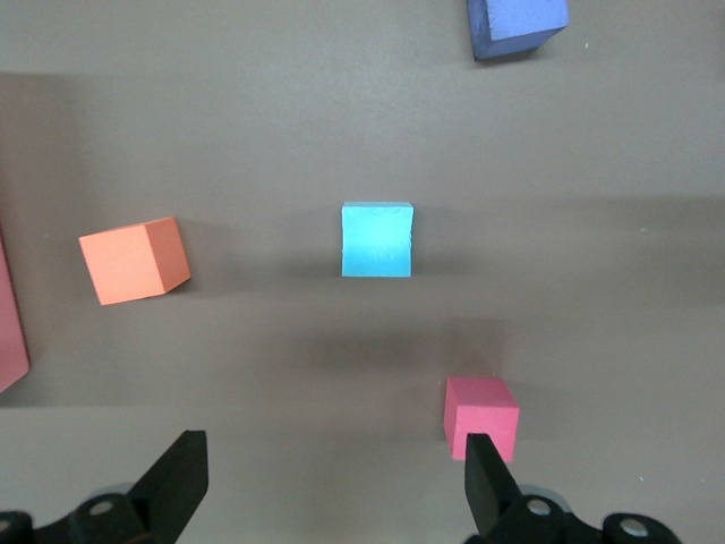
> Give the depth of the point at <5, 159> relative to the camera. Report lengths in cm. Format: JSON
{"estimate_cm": 41.3}
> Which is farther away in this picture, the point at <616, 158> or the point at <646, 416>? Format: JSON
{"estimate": "point at <646, 416>"}
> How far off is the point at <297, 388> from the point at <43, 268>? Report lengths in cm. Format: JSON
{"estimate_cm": 28.4}
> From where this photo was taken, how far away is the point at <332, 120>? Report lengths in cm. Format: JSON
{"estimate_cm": 40.3}
